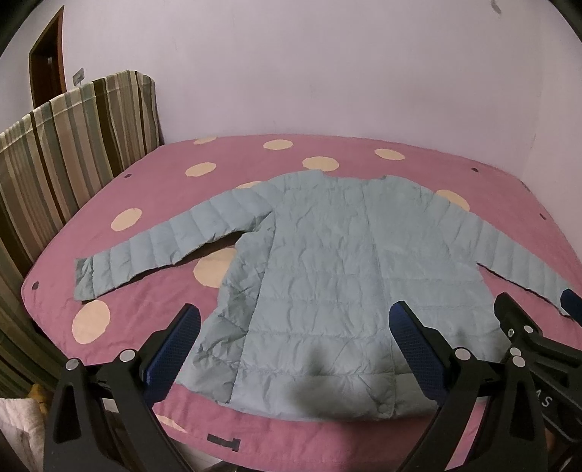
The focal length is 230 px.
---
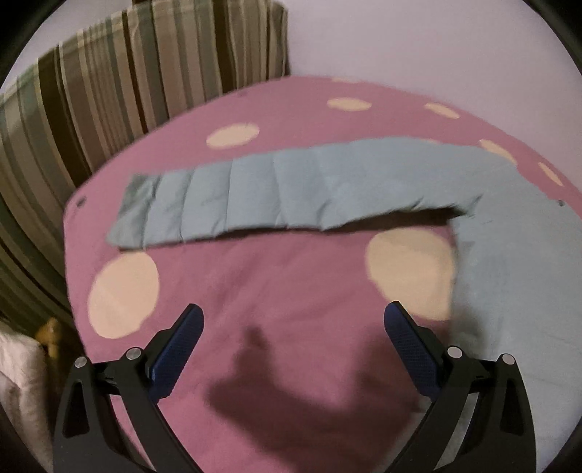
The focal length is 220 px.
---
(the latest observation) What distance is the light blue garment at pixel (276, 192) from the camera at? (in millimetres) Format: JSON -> {"estimate_mm": 217}
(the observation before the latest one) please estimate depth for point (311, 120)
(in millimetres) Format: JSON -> {"estimate_mm": 847}
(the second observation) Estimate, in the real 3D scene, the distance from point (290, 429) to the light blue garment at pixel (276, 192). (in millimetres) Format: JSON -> {"estimate_mm": 200}
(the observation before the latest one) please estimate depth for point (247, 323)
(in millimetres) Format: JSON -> {"estimate_mm": 272}
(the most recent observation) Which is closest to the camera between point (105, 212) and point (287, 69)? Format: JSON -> {"estimate": "point (105, 212)"}
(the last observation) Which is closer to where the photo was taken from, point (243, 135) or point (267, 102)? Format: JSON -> {"estimate": "point (243, 135)"}
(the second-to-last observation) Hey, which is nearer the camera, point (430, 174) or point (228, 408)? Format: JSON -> {"estimate": "point (228, 408)"}
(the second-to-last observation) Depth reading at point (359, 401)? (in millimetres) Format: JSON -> {"estimate_mm": 179}
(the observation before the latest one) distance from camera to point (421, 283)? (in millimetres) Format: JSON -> {"estimate_mm": 304}
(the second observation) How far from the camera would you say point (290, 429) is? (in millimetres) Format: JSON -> {"estimate_mm": 98}
